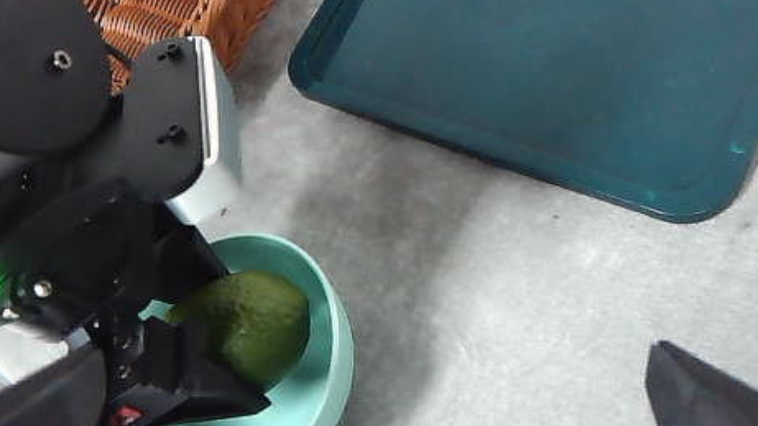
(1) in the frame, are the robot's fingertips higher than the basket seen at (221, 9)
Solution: No.
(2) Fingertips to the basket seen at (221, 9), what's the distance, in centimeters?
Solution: 35.2 cm.
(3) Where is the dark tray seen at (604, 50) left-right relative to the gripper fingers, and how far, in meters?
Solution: Right by 0.116 m.
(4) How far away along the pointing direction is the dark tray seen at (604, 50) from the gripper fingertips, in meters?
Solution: 0.274 m.
